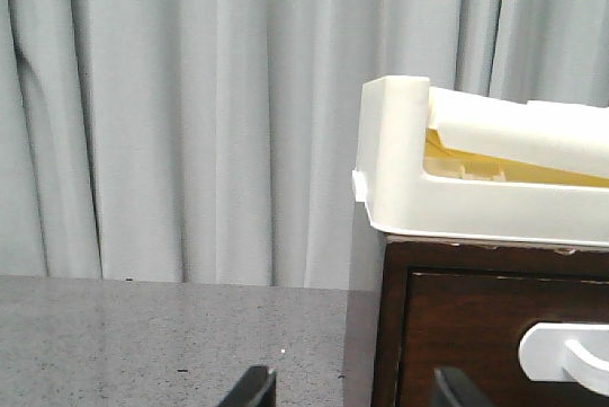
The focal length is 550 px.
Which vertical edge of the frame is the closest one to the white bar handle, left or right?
right
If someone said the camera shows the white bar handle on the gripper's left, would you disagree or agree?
disagree
